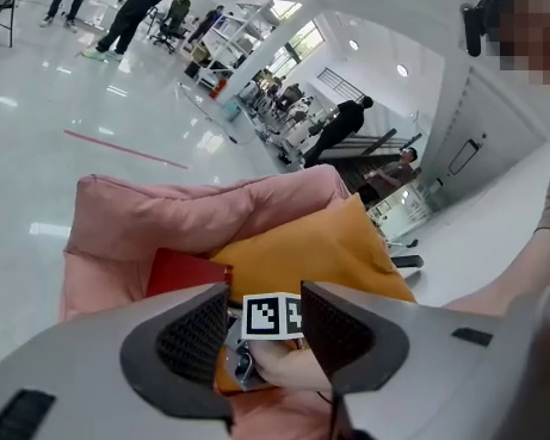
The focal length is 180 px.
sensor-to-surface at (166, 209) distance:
336 millimeters.
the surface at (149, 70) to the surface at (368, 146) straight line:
5206 millimeters.
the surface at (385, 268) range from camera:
404 millimeters.
